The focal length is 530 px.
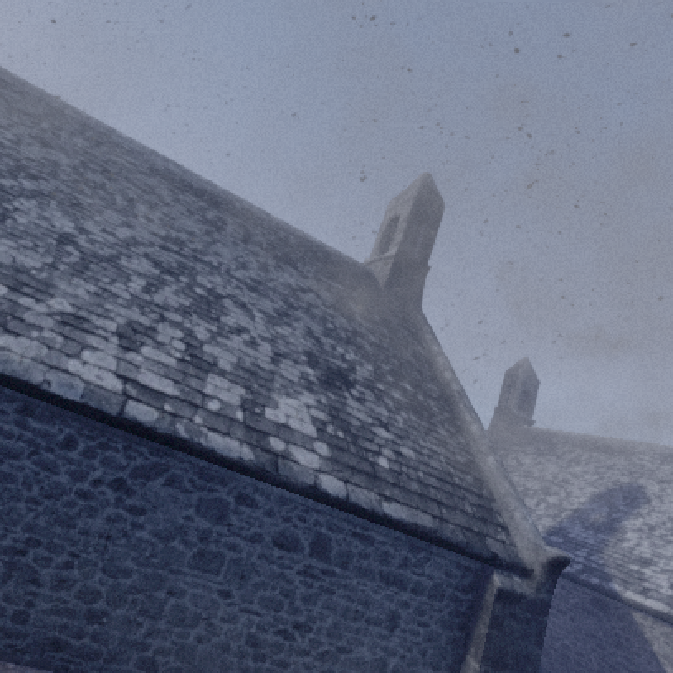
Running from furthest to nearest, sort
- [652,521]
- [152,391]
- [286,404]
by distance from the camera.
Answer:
[652,521] > [286,404] > [152,391]

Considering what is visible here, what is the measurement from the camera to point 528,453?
92.2 feet

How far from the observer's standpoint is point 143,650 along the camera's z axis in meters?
7.10

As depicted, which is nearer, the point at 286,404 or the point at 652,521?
the point at 286,404

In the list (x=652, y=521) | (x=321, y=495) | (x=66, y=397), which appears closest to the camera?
(x=66, y=397)

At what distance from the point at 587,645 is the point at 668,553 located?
12.6 ft

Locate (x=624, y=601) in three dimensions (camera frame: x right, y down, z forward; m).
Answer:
(8.36, 7.57, 17.33)

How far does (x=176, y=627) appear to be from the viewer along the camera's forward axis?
287 inches

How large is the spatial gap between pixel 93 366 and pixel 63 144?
22.0 ft

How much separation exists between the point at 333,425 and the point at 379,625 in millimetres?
2957

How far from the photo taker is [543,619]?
32.0 feet

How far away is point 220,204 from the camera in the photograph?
1364 centimetres

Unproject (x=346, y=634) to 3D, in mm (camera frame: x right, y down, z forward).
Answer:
(107, 4246, 8431)

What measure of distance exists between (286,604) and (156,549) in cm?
207

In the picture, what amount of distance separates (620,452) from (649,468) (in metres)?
2.03

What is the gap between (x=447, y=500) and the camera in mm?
9933

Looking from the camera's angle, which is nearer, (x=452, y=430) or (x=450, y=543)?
(x=450, y=543)

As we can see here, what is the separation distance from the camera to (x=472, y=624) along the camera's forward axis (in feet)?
31.0

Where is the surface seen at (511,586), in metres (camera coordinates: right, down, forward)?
(2.82, 3.98, 9.50)

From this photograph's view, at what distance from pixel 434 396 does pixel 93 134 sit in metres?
10.5

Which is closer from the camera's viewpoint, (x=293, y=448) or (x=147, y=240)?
(x=293, y=448)

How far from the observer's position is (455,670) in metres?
9.30

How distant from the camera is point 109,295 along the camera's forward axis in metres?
8.33
